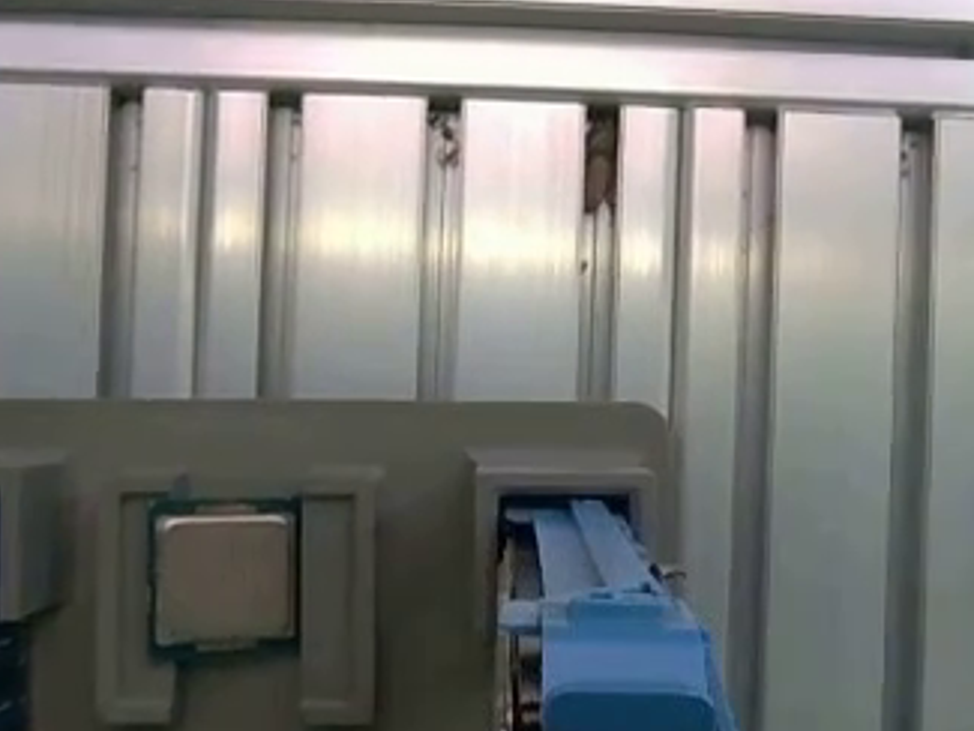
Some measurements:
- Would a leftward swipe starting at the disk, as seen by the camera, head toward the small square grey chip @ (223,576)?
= yes
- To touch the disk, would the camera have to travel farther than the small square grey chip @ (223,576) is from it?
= no
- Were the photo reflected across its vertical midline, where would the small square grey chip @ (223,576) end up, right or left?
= right
